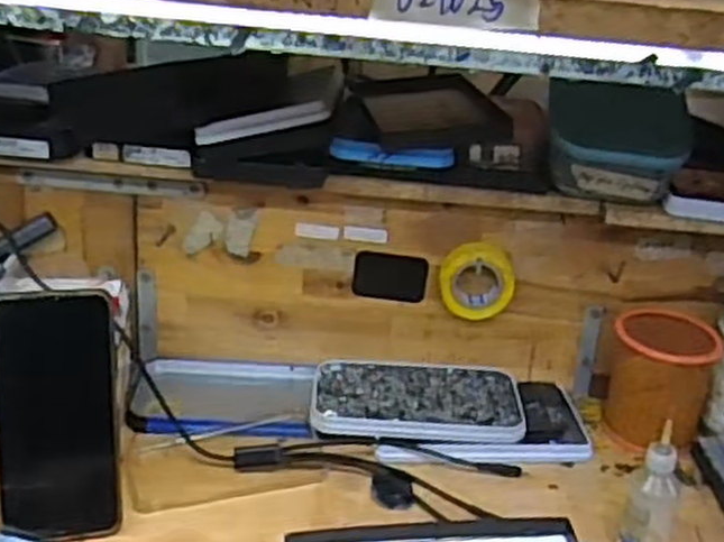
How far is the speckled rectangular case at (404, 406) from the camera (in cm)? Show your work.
Opposite edges: (310, 400), (523, 409)
True span ≈ 18.2 cm
Apparent span = √((523 - 310)² + (409 - 400)²) = 213 px
Focal length ≈ 900 px
Depth = focal length × true span / apparent span = 900 × 18.2 / 213 = 76.9 cm
